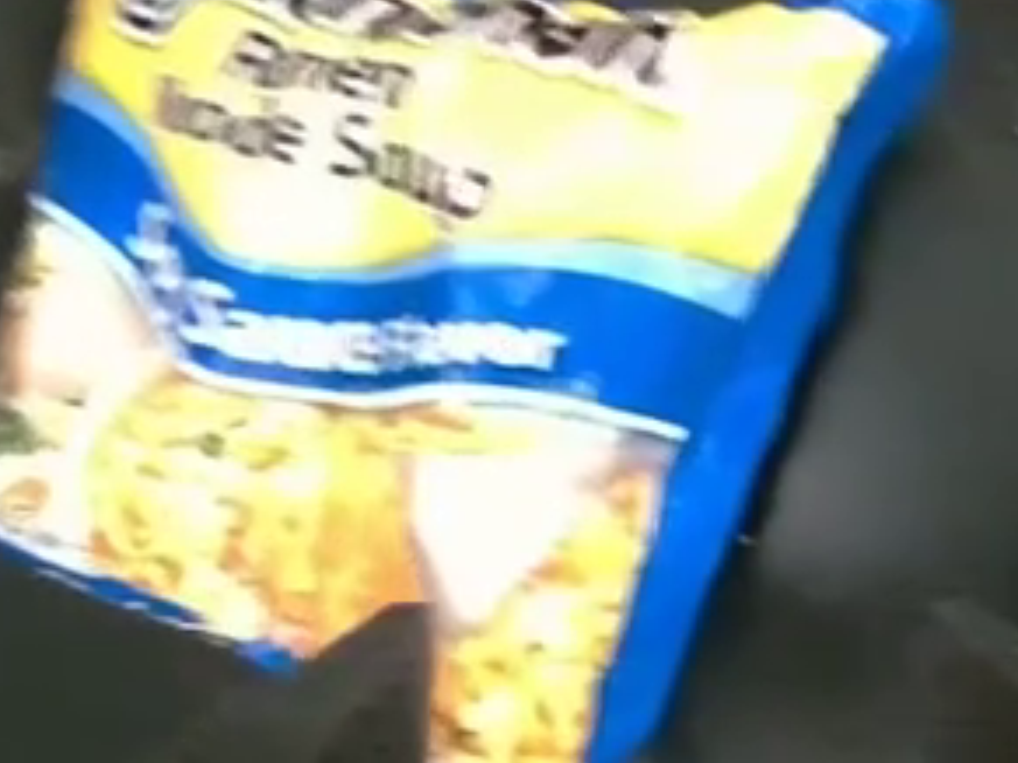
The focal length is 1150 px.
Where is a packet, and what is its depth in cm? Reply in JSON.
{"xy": [425, 372], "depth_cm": 14.6}
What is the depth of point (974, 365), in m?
0.161
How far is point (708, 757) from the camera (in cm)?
17.3
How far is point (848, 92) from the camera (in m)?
0.134
